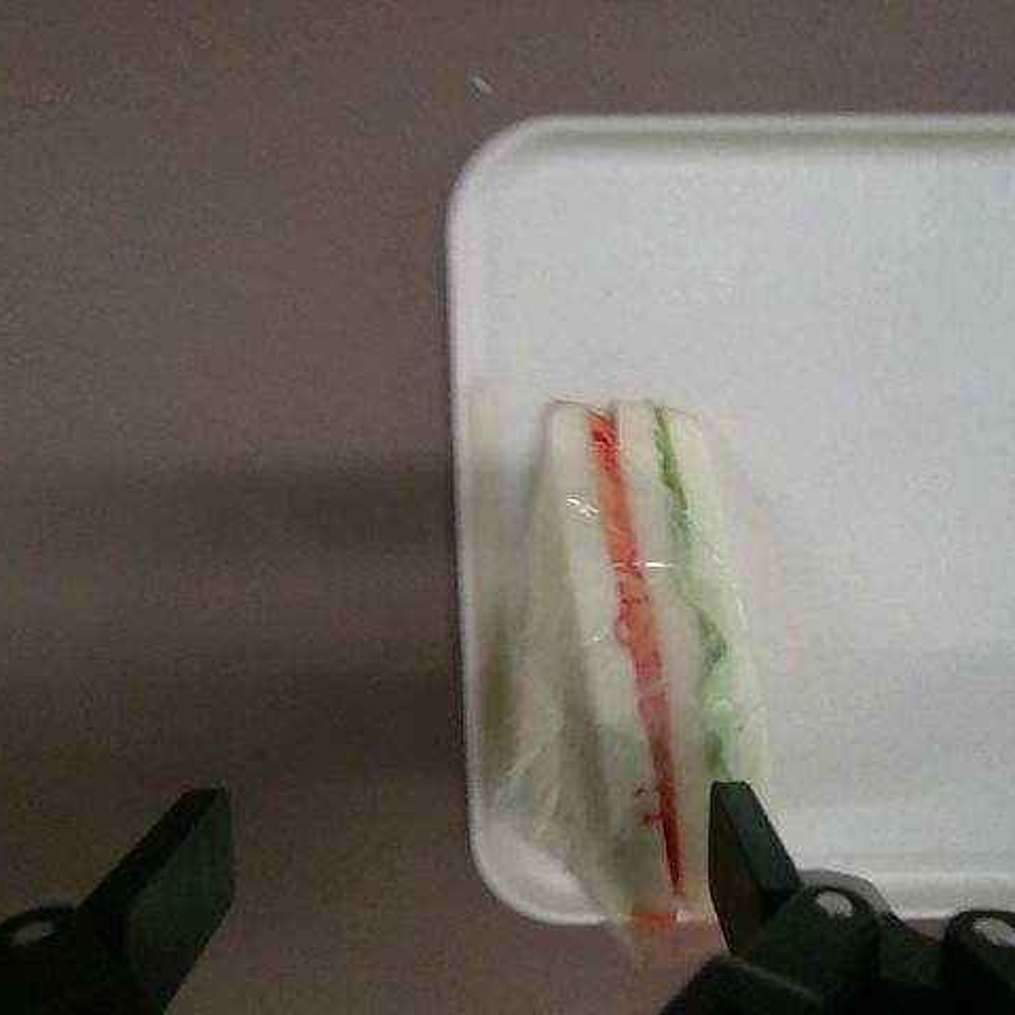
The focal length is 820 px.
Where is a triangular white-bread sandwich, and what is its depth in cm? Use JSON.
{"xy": [637, 688], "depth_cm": 20.9}
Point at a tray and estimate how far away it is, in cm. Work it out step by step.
Pixel: (956, 339)
Edges: (853, 120), (857, 873)
Size in the image = sqrt((857 - 853)**2 + (873 - 120)**2) = 753 px
Real size ~ 25.6 cm
Depth = focal length * real size / size in the image = 820 * 25.6 / 753 = 27.9 cm
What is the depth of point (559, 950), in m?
0.305
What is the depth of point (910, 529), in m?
0.274
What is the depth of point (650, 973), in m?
0.307
